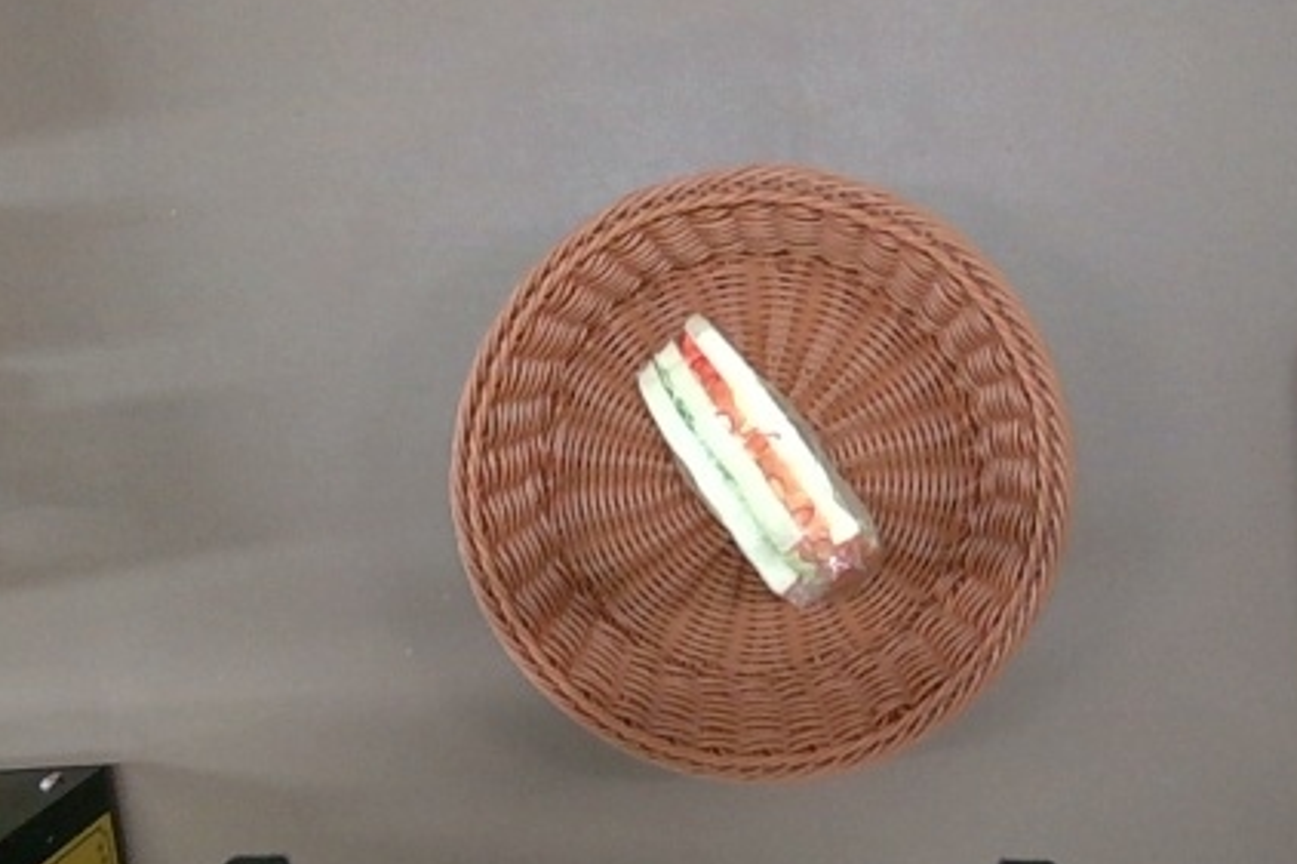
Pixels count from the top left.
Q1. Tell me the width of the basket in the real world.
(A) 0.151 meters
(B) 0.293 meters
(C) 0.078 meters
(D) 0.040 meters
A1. B

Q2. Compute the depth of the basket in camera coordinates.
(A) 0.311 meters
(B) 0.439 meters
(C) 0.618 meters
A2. C

